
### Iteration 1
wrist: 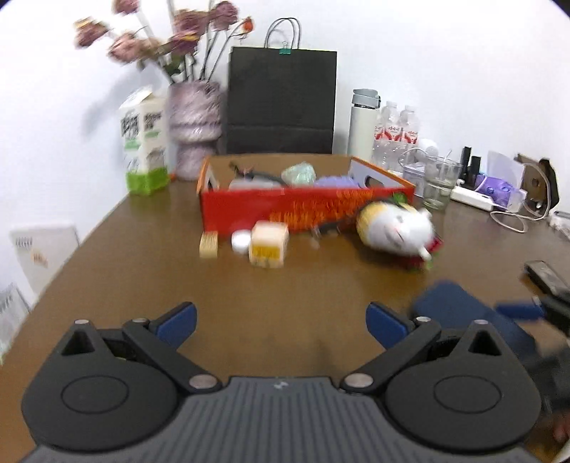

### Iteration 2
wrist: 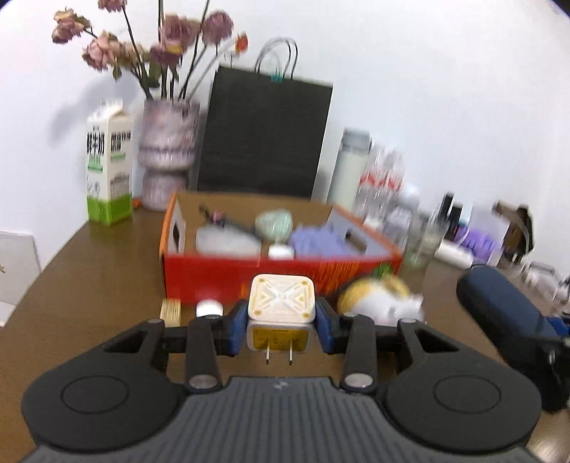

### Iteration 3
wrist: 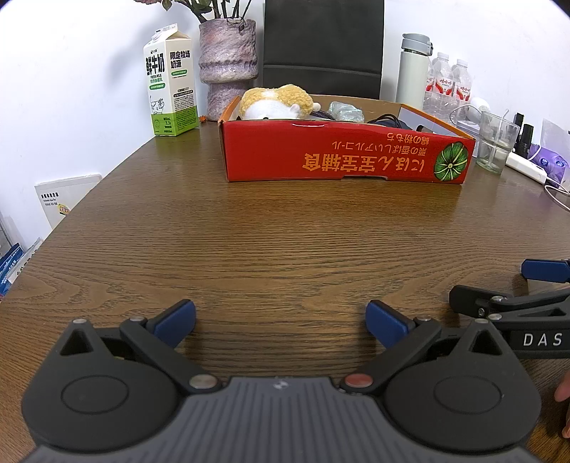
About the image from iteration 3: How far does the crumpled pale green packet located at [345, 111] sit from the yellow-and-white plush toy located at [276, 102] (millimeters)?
About 167 mm.

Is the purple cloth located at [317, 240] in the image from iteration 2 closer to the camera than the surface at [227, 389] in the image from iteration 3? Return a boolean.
False

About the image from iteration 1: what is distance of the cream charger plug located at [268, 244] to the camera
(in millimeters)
About 288 mm.

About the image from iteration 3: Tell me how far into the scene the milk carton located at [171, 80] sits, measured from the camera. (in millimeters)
About 394 mm.

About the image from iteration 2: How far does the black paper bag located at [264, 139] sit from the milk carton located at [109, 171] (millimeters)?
About 312 mm.

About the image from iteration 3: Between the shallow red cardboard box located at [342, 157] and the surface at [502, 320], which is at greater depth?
The shallow red cardboard box located at [342, 157].

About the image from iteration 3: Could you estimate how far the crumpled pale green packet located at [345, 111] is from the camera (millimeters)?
About 402 mm.

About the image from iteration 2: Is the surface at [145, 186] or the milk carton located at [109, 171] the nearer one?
The milk carton located at [109, 171].

